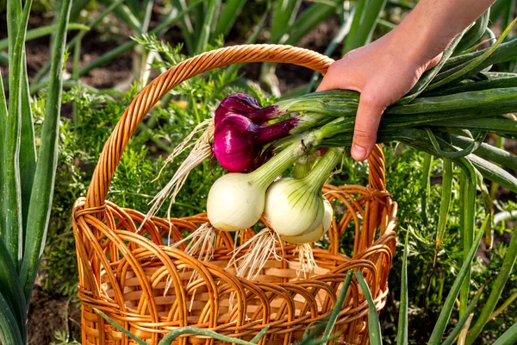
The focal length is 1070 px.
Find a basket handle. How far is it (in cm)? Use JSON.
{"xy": [188, 72], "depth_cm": 90.9}
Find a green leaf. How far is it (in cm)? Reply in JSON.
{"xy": [26, 147], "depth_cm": 94.6}
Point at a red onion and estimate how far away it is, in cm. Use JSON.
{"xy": [245, 140], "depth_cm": 89.8}
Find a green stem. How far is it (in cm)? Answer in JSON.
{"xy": [467, 225], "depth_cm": 96.0}
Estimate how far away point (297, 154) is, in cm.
90.8
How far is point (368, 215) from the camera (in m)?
1.044
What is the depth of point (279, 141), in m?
0.923
